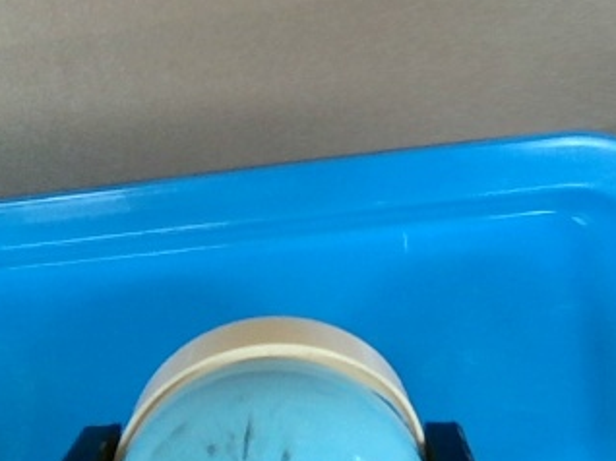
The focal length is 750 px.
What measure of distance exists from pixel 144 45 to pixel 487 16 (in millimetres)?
100

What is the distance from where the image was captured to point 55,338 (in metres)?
0.241

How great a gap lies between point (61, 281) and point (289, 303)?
72mm

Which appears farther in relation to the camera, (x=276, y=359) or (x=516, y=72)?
(x=516, y=72)

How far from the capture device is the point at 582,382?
8.73 inches

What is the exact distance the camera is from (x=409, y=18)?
0.209 metres

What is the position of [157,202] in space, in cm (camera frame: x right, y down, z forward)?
(-3.9, -0.7, 19.4)

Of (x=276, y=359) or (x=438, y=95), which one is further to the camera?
(x=438, y=95)

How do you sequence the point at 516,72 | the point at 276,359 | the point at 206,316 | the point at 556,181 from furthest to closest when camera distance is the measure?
the point at 206,316 > the point at 516,72 > the point at 556,181 > the point at 276,359

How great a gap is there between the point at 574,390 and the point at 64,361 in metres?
0.157

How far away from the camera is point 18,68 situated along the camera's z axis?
0.226 meters

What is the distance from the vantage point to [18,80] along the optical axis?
0.745 ft

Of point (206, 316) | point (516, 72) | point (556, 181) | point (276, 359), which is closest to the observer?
point (276, 359)

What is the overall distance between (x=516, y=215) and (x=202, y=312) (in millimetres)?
98

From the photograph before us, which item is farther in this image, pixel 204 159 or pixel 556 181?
pixel 204 159

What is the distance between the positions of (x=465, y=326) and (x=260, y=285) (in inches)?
2.45

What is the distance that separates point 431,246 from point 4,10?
14.6 cm

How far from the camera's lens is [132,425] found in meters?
0.140

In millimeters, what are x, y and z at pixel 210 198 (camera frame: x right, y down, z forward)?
(-25, -8, 192)

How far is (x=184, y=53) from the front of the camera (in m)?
0.219

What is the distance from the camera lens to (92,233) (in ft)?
0.651

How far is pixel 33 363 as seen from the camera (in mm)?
244

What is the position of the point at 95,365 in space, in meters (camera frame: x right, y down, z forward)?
(-0.067, 0.042, 0.241)
